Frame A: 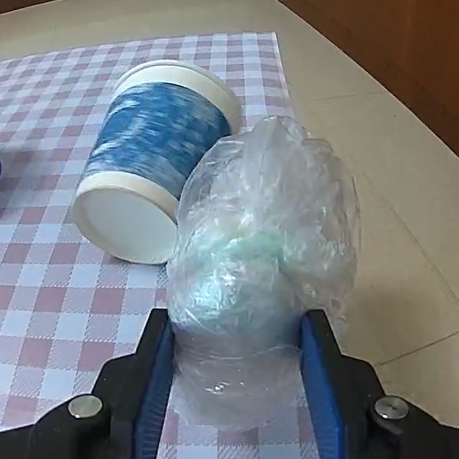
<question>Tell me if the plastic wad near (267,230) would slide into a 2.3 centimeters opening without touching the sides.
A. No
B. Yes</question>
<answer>A.</answer>
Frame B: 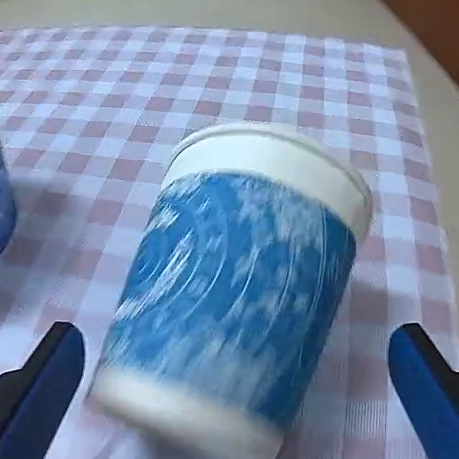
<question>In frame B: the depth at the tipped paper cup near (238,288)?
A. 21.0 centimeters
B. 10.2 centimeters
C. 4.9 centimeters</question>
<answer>B.</answer>
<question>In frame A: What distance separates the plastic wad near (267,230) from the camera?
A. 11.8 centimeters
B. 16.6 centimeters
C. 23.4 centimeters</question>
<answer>A.</answer>
